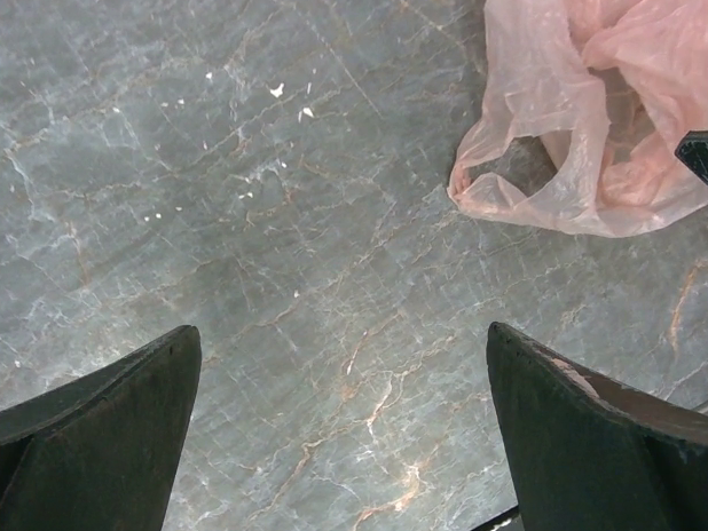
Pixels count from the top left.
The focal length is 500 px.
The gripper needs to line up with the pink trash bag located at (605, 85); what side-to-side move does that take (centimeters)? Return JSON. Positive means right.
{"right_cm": 18.7}
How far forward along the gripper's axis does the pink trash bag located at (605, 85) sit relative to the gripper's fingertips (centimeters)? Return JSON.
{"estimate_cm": 24.6}
